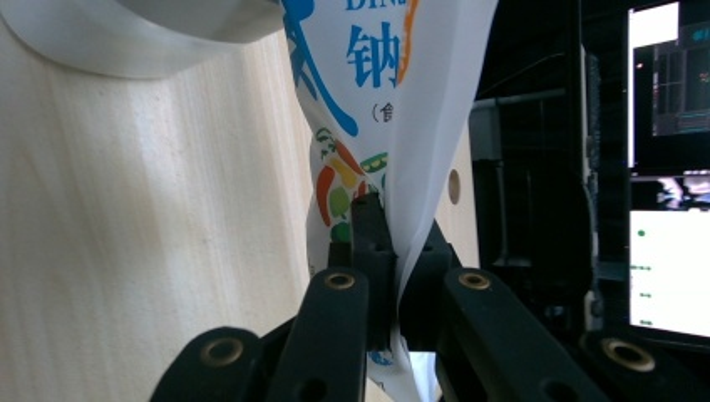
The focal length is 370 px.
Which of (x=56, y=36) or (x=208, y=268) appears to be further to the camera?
(x=208, y=268)

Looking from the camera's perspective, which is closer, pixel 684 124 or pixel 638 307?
pixel 684 124

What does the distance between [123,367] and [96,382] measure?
1.0cm

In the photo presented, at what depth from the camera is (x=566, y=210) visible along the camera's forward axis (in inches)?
43.06

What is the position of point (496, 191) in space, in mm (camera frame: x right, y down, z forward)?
(531, -33, 1360)

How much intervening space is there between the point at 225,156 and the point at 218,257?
0.06 metres

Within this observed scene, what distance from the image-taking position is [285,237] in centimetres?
24.2

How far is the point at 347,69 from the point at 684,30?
5.473 ft

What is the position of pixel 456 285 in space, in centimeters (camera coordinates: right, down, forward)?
(2.0, 1.6, 7.0)

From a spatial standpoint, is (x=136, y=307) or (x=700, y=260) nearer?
(x=136, y=307)

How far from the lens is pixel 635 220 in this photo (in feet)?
4.46

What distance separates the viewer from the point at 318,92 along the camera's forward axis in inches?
3.64

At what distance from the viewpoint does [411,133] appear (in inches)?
2.98

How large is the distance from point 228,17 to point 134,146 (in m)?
0.09

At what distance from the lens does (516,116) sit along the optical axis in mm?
1491

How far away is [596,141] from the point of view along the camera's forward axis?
1.26 meters

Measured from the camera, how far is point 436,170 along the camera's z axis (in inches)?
3.05
